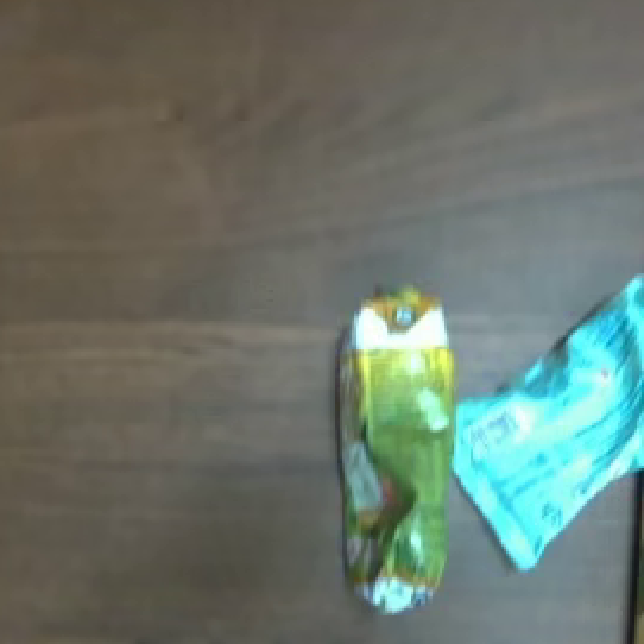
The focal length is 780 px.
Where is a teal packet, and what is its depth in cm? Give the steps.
Location: (602, 407)
Edge pixels: (538, 362), (618, 476)
Apparent size = sqrt((618 - 538)^2 + (476 - 362)^2) = 139 px
Real size: about 6.8 cm
Depth = focal length * real size / apparent size = 780 * 6.8 / 139 = 38.2 cm
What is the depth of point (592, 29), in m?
0.413
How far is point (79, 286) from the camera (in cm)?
40.8
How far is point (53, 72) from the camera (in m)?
0.423
